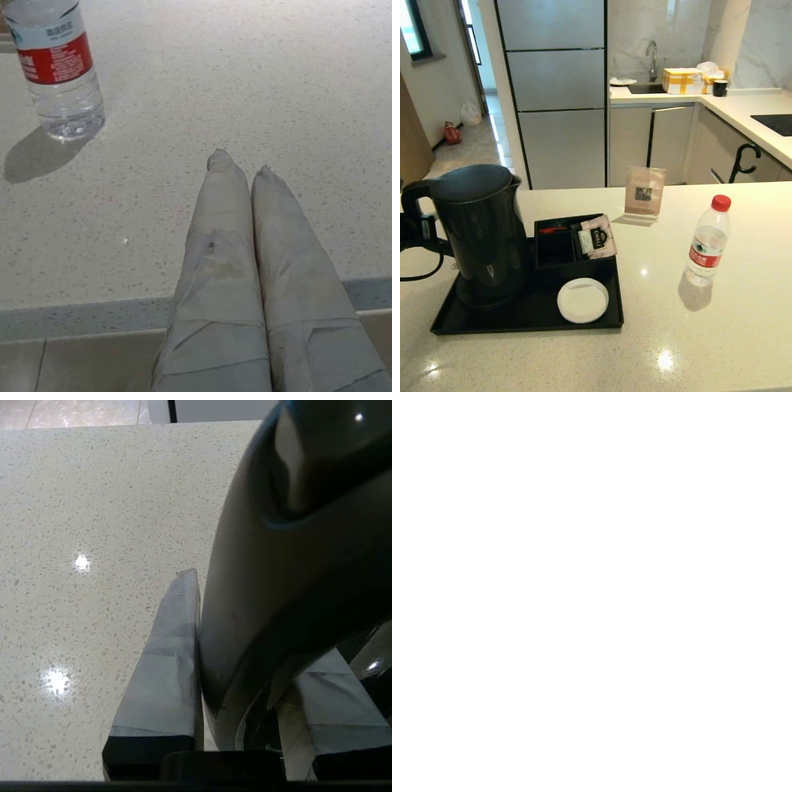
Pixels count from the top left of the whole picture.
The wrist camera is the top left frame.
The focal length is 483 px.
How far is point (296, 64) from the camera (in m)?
0.537
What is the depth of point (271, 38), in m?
0.586
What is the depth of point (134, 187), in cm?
41.1
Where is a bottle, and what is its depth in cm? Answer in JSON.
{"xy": [55, 44], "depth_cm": 40.4}
